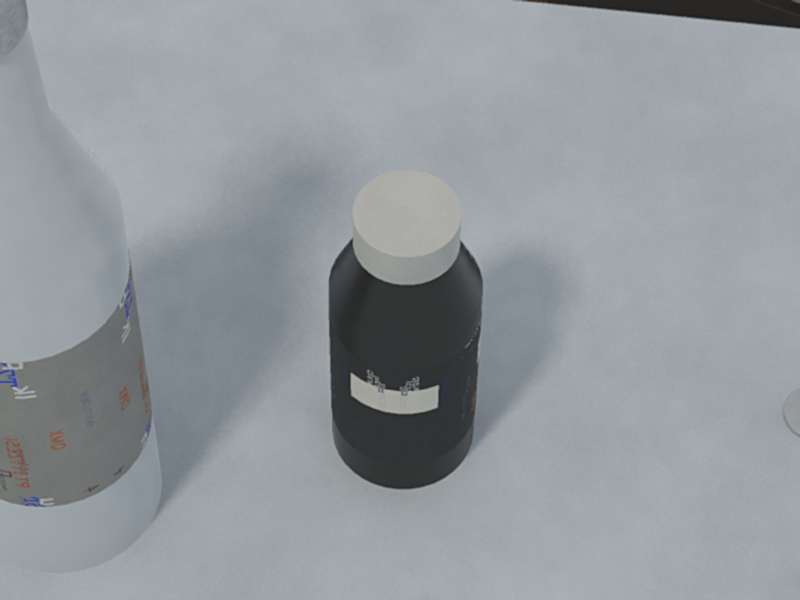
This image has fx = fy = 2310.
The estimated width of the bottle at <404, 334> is 0.04 m.
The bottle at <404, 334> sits 0.65 m from the camera.
